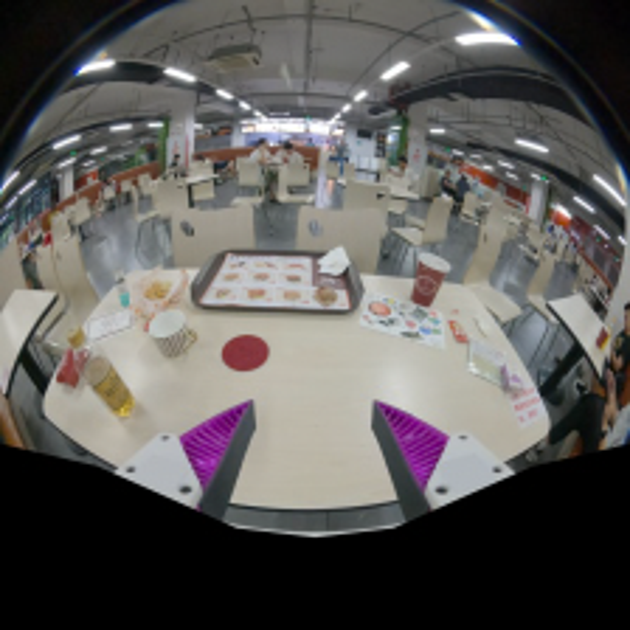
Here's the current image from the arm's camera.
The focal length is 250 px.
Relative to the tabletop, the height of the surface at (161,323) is 2.2 in.
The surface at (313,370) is 0.0 in above the tabletop.
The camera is 13.6 in above the tabletop.
